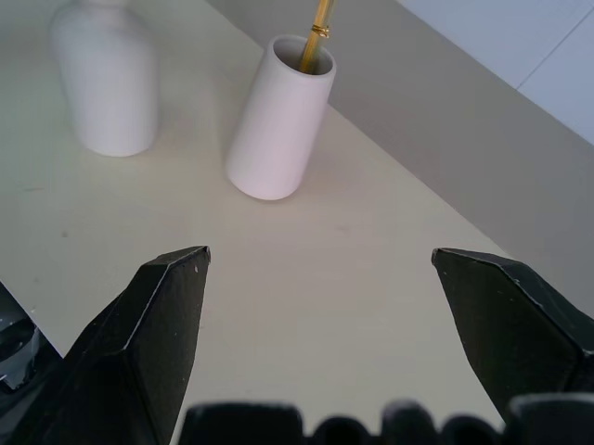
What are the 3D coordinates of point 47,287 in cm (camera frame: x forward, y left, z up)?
(26.6, 17.9, -4.9)

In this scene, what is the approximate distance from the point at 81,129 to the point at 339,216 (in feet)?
0.858

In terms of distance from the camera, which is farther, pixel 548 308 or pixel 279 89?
pixel 279 89

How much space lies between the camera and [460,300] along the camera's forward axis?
90 millimetres

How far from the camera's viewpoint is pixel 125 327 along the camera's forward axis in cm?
6.1

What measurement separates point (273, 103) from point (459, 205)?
31.0cm

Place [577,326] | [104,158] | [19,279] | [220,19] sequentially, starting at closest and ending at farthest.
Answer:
[577,326] → [19,279] → [104,158] → [220,19]

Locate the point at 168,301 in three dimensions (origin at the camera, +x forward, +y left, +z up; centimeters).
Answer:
(7.3, 2.5, -1.6)

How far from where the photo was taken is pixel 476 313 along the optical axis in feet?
0.273

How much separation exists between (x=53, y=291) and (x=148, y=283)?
0.247 m

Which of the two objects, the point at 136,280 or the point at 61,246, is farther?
the point at 61,246

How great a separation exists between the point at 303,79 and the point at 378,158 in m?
0.232

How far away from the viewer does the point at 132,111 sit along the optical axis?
1.013 feet

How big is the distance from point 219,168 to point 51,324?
0.200 metres

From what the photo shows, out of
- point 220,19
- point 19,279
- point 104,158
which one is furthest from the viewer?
point 220,19

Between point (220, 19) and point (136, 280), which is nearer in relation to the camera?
point (136, 280)

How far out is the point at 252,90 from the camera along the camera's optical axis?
29.9cm

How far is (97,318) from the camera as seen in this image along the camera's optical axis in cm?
6.3

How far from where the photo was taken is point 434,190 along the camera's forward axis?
0.477m

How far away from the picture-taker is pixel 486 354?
80 mm

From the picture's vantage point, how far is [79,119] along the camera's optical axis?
1.042 feet

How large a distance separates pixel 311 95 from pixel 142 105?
146 millimetres

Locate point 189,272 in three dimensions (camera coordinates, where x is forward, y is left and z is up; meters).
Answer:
(0.088, 0.025, -0.012)
